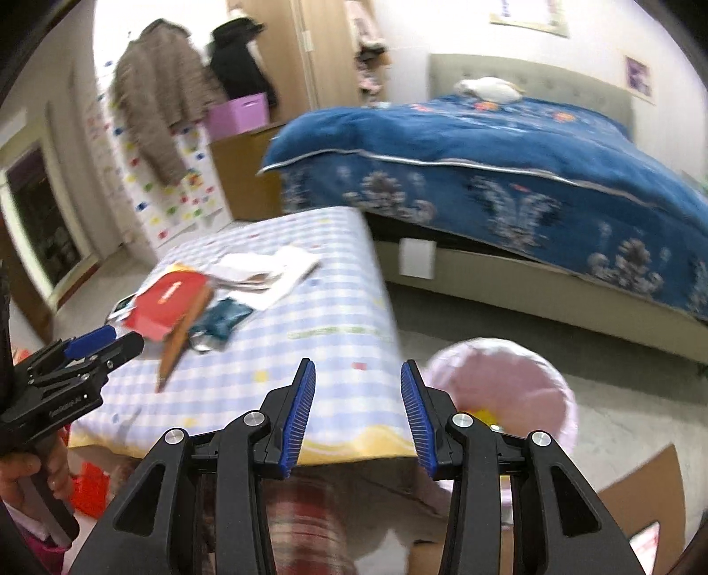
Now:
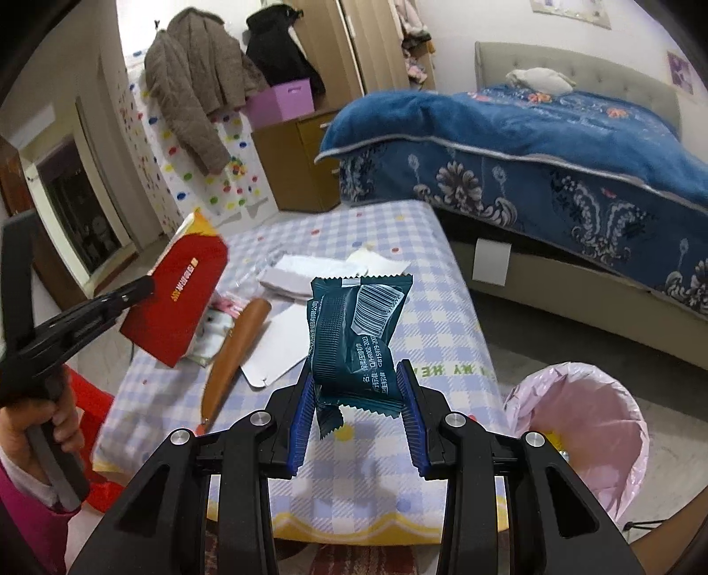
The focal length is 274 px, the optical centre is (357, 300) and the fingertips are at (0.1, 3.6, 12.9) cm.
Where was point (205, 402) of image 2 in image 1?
[161, 368]
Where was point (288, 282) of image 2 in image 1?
[228, 274]
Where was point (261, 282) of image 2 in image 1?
[207, 275]
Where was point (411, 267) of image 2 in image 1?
[327, 258]
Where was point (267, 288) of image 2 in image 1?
[212, 280]
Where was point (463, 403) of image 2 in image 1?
[352, 353]
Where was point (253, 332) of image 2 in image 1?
[200, 313]
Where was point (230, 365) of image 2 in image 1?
[181, 339]
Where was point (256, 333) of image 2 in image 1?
[203, 314]
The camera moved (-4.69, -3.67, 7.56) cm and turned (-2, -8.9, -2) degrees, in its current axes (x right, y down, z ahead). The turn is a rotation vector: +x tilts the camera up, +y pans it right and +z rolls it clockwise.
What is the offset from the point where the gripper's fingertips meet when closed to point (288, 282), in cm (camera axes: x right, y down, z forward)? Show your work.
Same point in image 1: (228, 274)
Lens distortion: too large to triangulate
Estimated depth ~ 31.9 cm
Right of the camera ~ -8.2 cm
Down from the camera ~ -2.1 cm
Offset = (right, down, depth) - fingertips = (-8.2, -2.1, 31.9) - (0.1, 3.6, 12.9) = (-8.3, -5.7, 19.0) cm
Between the fingers? no
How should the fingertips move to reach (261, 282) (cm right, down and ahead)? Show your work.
Same point in image 1: (207, 275)
Lens distortion: too large to triangulate
Estimated depth ~ 33.1 cm
Right of the camera ~ -12.1 cm
Down from the camera ~ -2.3 cm
Offset = (right, down, depth) - fingertips = (-12.1, -2.3, 33.1) - (0.1, 3.6, 12.9) = (-12.2, -5.9, 20.2) cm
Between the fingers? no
